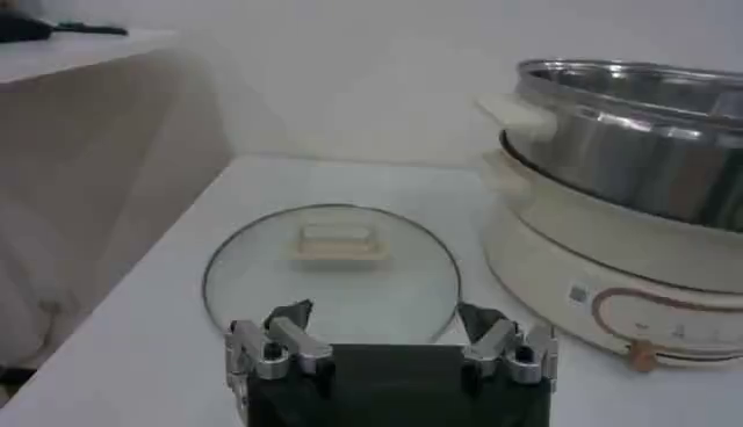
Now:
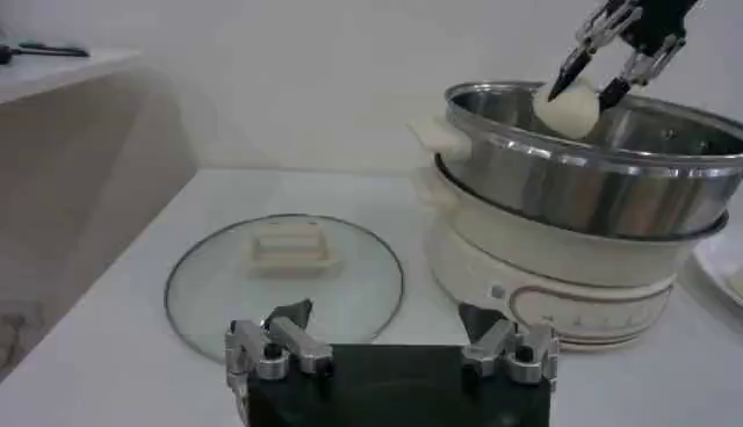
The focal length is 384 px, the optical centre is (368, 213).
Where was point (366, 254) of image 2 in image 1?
[415, 248]
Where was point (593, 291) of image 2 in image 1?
[703, 297]
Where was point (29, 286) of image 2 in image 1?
[65, 273]
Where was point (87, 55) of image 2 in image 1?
[126, 33]
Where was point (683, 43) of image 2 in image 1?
out of view
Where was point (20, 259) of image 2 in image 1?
[56, 246]
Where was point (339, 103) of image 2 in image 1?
[383, 88]
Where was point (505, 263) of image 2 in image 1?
[590, 261]
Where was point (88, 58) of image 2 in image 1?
[127, 36]
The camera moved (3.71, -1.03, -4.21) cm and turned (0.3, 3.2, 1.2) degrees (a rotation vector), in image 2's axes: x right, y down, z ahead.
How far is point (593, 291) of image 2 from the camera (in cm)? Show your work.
Match in image 1: (703, 297)
Lens distortion: small
With the camera's turn undone = (703, 297) rotated by (-0.3, -3.2, -1.2) degrees = (669, 289)
Shift in x = 669 - 593 = 76 px
Pixels from centre = 669 - 368 = 301 px
Depth = (focal length * move right - pixels from centre * move ahead) / shift = (384 * 3.71 - 301 * (-4.21)) / 76 = (1424.64 - (-1267.21)) / 76 = 2691.85 / 76 = 35.4 cm
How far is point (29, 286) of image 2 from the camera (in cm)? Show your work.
Match in image 1: (65, 273)
Lens distortion: small
With the camera's turn undone = (65, 273) rotated by (-0.3, -3.2, -1.2) degrees = (30, 285)
Shift in x = 30 - 29 = 1 px, too small to triangulate
Estimated depth: about 94.0 cm
